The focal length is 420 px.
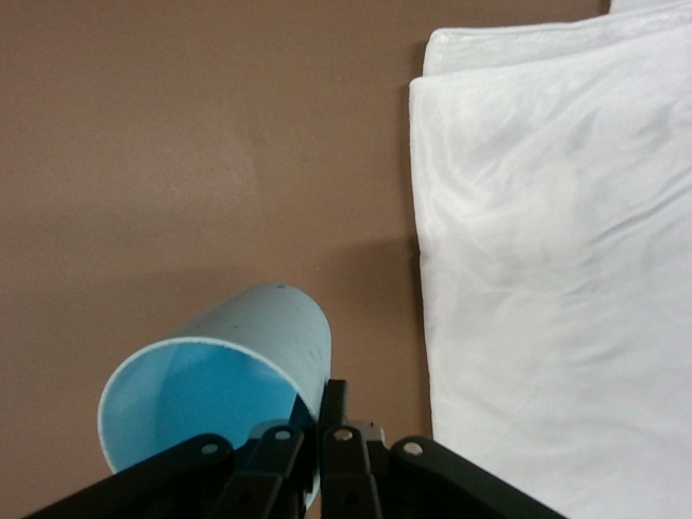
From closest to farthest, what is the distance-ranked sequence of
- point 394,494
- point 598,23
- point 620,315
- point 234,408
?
point 394,494
point 234,408
point 598,23
point 620,315

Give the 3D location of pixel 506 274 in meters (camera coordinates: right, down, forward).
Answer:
(0.112, 0.007, 0.298)

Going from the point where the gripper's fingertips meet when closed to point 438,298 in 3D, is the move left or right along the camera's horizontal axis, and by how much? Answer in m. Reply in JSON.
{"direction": "right", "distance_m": 0.075}

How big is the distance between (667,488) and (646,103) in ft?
0.950

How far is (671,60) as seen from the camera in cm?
26.1

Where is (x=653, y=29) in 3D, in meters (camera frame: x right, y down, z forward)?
(0.189, -0.146, 0.259)

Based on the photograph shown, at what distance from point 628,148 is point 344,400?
0.257 m

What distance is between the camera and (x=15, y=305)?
332 millimetres

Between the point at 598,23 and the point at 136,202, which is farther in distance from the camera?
the point at 136,202

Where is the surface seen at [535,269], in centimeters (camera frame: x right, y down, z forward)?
(13.2, 0.4, 29.6)

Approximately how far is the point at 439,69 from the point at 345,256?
0.140 m

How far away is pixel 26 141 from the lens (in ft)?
0.991

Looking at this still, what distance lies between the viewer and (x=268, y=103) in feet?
0.943

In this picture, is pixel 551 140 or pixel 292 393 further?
pixel 551 140

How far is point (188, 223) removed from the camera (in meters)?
0.310

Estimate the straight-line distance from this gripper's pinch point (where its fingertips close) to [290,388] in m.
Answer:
0.052

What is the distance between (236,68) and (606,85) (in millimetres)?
243

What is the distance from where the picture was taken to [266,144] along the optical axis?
0.964 ft

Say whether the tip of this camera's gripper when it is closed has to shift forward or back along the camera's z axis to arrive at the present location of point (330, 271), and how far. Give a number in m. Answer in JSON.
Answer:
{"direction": "forward", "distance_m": 0.148}

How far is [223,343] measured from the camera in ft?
0.415

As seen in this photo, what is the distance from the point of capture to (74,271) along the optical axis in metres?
0.323

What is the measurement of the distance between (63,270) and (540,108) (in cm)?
36.7

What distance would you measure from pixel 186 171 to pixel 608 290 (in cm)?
31.4

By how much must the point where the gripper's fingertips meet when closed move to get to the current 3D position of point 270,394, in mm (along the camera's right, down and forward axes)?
(-29, 3, 45)

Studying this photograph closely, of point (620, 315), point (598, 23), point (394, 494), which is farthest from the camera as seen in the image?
point (620, 315)

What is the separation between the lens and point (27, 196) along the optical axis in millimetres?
311

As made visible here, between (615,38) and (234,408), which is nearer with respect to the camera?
(234,408)
